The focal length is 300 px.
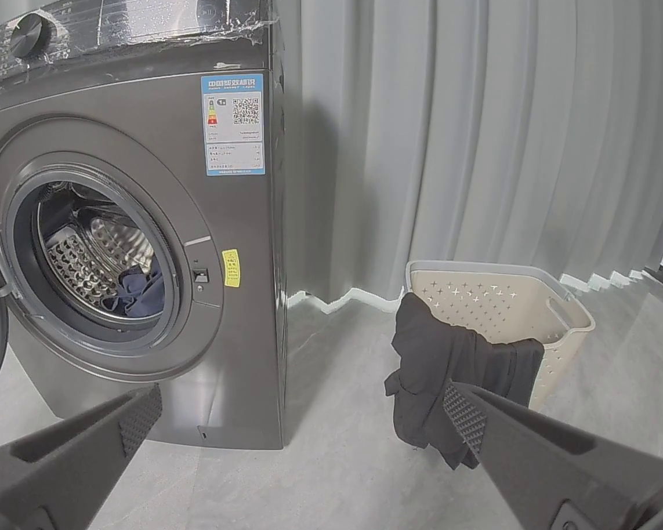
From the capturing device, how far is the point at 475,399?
0.085 m

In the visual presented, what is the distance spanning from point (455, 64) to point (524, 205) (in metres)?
0.607

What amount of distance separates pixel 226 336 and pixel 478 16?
41.94 inches

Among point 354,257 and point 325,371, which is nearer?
point 325,371

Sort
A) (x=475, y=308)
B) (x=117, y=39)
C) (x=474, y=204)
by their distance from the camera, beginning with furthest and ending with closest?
(x=474, y=204) > (x=475, y=308) > (x=117, y=39)

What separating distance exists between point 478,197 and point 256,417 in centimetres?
100.2

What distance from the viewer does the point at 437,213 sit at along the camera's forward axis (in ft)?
3.373

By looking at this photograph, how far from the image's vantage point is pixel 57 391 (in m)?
0.493

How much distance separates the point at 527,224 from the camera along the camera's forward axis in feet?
3.605

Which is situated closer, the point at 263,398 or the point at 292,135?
the point at 263,398

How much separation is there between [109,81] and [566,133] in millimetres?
1316

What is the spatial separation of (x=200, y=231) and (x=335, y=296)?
0.794 m

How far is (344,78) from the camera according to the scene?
74.0 centimetres

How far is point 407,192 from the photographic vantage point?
946mm

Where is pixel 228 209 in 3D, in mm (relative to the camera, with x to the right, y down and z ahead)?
(-122, -66, 339)

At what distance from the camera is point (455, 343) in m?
0.480

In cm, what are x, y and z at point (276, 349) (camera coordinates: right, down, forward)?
(-8.2, 13.3, 45.7)

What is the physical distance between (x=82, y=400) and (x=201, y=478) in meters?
0.314

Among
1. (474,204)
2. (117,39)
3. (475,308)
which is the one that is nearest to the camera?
(117,39)

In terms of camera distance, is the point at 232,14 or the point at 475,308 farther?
the point at 475,308

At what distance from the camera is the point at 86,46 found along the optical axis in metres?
0.213

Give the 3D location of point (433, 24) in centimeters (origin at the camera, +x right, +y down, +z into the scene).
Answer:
(31.6, -68.5, 69.7)

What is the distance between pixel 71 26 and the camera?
20.1cm
